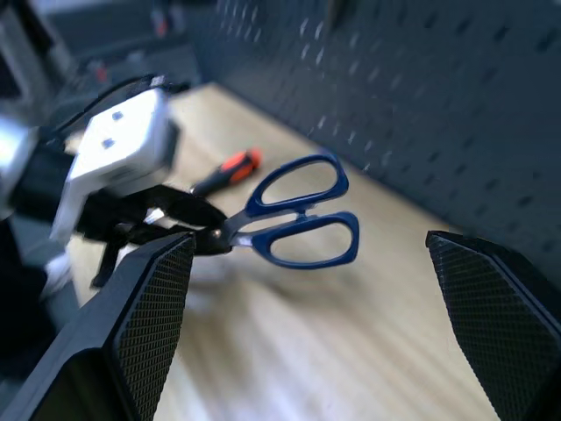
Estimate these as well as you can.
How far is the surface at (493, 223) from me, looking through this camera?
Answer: 25.7 cm
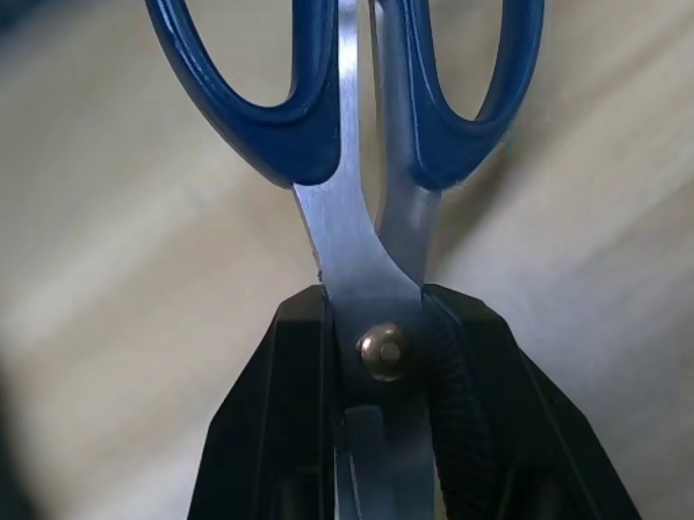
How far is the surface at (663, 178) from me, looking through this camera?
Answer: 13.4 cm
